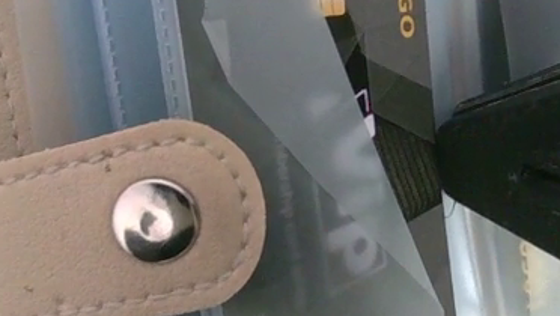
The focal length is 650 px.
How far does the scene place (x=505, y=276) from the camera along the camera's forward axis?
5.39 inches

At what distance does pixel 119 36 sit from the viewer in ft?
0.309

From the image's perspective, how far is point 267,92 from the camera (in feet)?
0.304

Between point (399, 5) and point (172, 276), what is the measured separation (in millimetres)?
62

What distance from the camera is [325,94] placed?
0.100 m

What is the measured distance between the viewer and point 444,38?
11.8 centimetres

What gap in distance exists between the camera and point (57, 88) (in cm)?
9.7

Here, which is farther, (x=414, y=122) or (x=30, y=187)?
(x=414, y=122)

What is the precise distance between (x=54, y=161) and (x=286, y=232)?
0.116ft

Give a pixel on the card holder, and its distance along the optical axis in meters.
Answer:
(60, 238), 0.076 meters

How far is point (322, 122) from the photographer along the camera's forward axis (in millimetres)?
100

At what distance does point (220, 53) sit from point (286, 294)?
36 mm

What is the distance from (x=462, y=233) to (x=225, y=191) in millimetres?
72

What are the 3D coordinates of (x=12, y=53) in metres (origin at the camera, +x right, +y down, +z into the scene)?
(-0.039, -0.015, 0.096)

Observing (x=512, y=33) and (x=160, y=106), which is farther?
(x=512, y=33)

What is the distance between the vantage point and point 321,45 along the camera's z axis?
9.9 centimetres

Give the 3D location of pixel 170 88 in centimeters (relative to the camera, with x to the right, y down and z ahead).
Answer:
(-1.4, -0.9, 8.3)

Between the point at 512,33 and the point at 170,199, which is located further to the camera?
the point at 512,33
